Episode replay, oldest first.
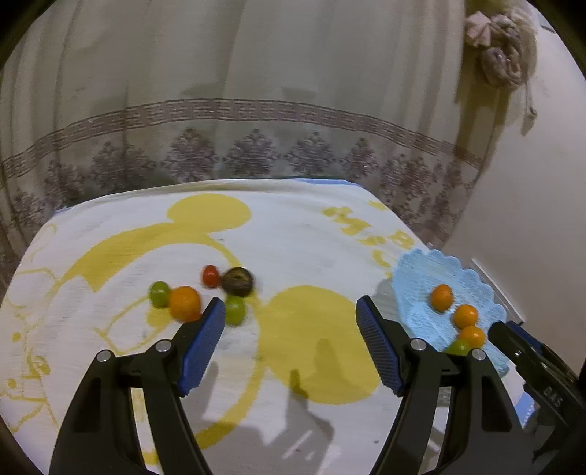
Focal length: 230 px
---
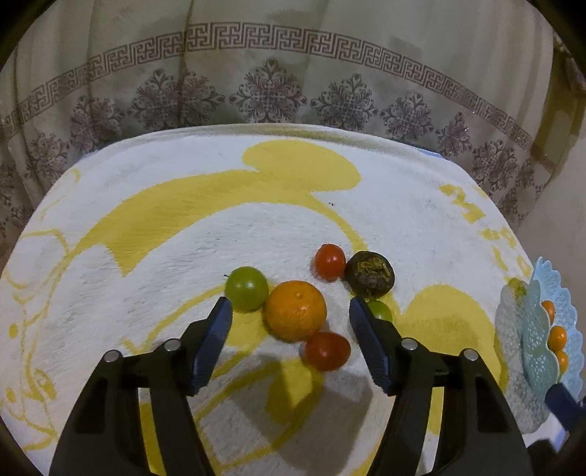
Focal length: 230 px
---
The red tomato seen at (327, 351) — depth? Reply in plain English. About 12.0 centimetres from the camera.
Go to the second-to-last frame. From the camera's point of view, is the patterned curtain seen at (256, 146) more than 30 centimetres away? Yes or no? yes
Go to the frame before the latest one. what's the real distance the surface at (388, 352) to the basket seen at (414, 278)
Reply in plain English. Somewhere around 25.3 centimetres.
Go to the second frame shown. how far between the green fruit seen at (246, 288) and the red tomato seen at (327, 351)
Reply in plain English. roughly 6.4 centimetres
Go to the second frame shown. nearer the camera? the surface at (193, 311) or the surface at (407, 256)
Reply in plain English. The surface at (193, 311), by the look of it.
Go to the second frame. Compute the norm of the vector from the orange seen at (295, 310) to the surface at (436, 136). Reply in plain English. That's roughly 55.2 centimetres.
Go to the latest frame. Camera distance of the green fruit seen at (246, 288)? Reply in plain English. It's 14.1 centimetres away.
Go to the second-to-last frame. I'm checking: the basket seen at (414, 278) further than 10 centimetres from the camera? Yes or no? yes
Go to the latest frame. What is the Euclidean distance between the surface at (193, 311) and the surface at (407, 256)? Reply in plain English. Looks like 19.5 centimetres.
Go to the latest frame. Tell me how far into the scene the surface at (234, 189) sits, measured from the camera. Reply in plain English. 22.4 centimetres, roughly.
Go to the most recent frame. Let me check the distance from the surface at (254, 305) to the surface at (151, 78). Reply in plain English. 41.9 centimetres or so.
